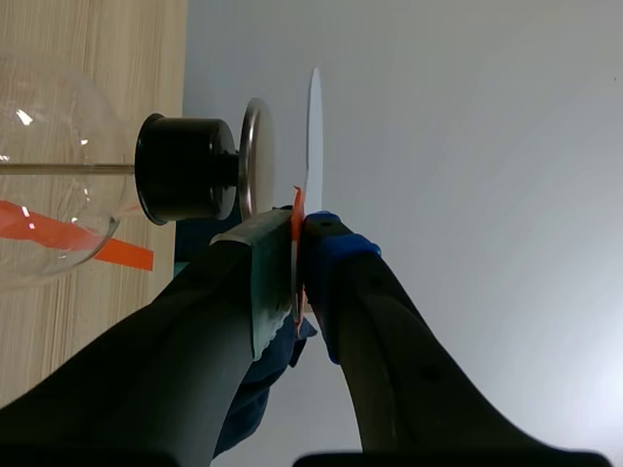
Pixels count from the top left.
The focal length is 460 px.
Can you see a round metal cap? yep
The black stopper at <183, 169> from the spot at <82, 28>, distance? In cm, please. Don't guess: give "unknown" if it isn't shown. Taking depth into account, the black stopper at <183, 169> and the spot at <82, 28> are 26cm apart.
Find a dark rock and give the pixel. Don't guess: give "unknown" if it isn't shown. unknown
